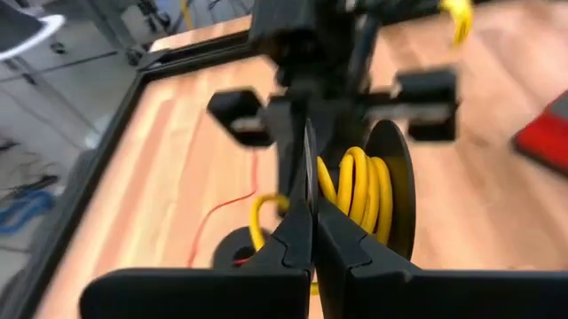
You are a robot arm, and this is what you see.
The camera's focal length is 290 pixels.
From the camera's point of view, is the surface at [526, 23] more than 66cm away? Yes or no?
no

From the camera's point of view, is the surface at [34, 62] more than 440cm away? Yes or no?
no

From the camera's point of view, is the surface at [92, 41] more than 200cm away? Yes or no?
yes

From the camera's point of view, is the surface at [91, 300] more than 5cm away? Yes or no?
no

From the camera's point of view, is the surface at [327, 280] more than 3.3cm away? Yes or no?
yes

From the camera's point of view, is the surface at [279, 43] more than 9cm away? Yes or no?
yes

